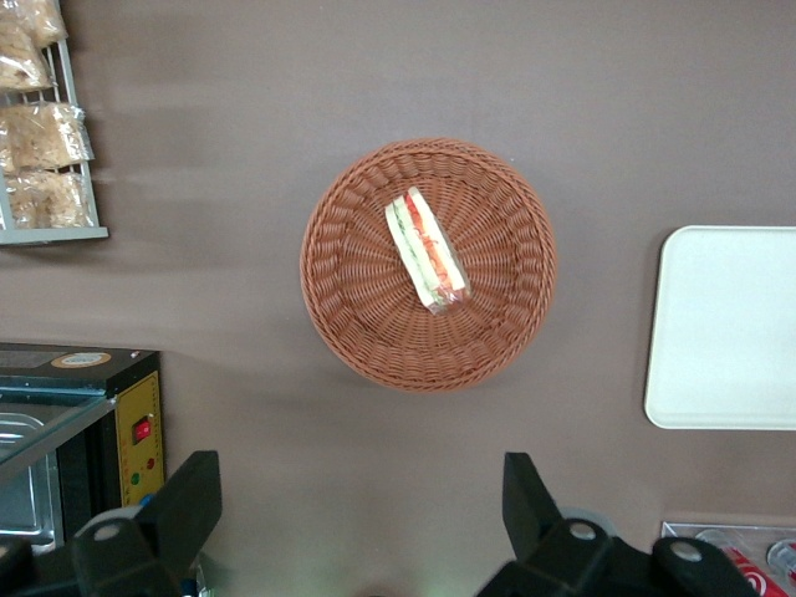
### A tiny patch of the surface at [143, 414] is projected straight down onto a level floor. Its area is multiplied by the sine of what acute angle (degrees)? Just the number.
1

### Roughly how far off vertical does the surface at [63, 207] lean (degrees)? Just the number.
87

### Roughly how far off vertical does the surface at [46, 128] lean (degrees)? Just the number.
88

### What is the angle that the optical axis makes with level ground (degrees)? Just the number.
80

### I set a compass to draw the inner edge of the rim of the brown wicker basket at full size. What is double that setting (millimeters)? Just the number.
274

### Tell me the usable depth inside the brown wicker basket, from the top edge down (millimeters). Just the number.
46

